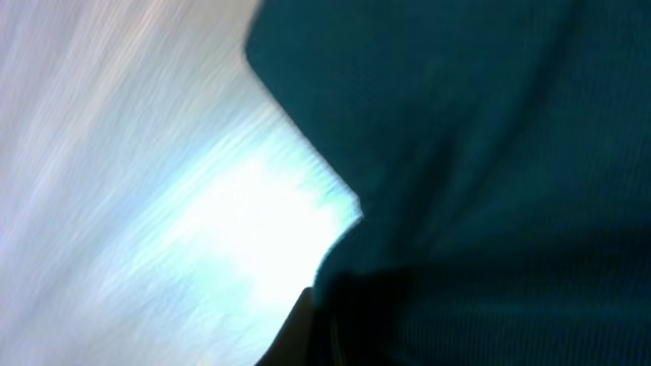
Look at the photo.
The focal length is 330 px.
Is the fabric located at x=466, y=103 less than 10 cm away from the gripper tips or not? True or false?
true
